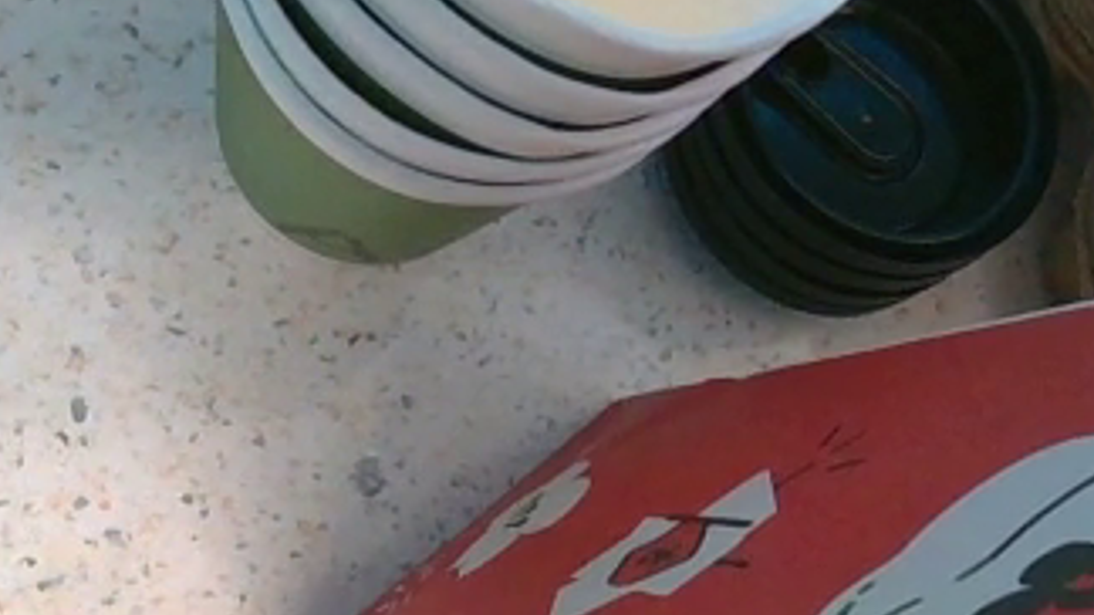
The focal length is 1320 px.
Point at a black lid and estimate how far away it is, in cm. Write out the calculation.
Location: (886, 153)
Edges: (743, 279), (1026, 23)
Apparent size = √((1026 − 743)² + (279 − 23)²) = 382 px
Actual size ≈ 9.5 cm
Distance = focal length × actual size / apparent size = 1320 × 9.5 / 382 = 32.8 cm
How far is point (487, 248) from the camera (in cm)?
32.3
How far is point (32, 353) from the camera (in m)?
0.279
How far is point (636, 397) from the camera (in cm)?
30.7
